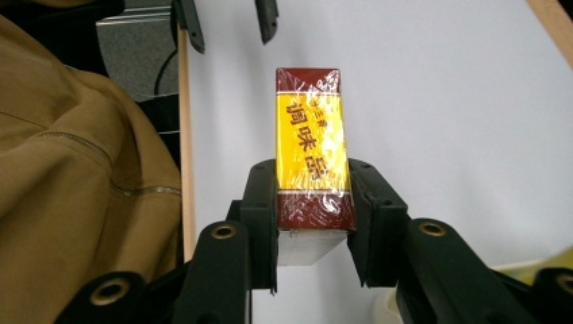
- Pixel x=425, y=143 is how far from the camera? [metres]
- ~0.345 metres
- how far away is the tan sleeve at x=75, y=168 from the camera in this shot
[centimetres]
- ~27.0 centimetres
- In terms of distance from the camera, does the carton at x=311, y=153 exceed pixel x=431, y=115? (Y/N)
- N
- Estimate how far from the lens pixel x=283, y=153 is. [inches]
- ~3.7 inches
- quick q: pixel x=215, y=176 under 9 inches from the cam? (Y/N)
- N
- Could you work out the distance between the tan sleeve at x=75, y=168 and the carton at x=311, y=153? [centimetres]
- ~26.9 centimetres
